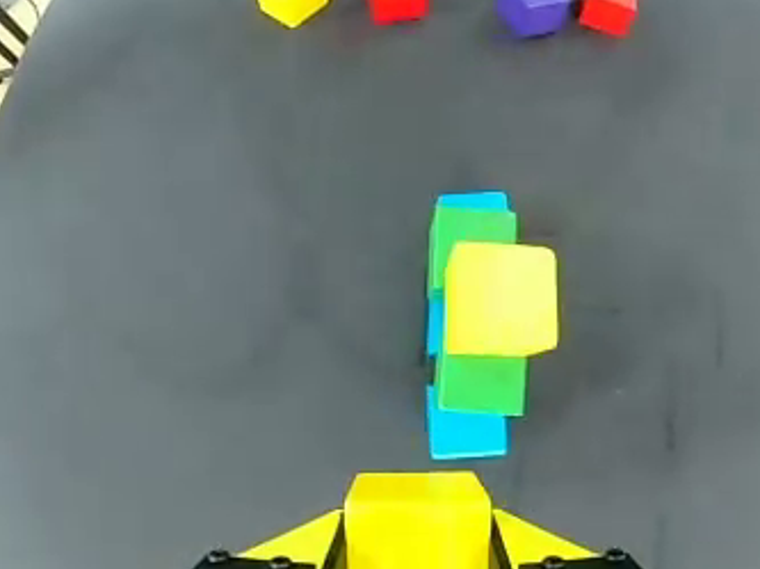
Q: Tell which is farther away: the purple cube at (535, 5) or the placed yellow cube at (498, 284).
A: The purple cube
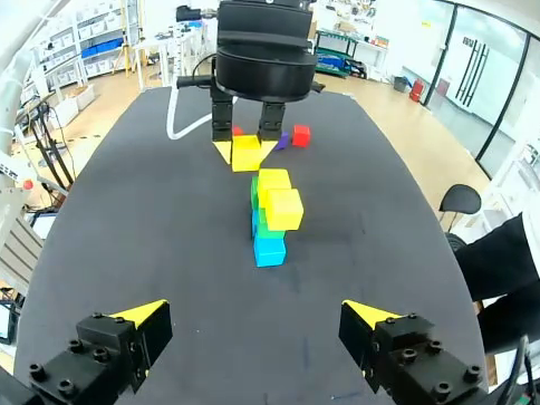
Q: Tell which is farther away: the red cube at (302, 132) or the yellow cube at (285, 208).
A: The red cube
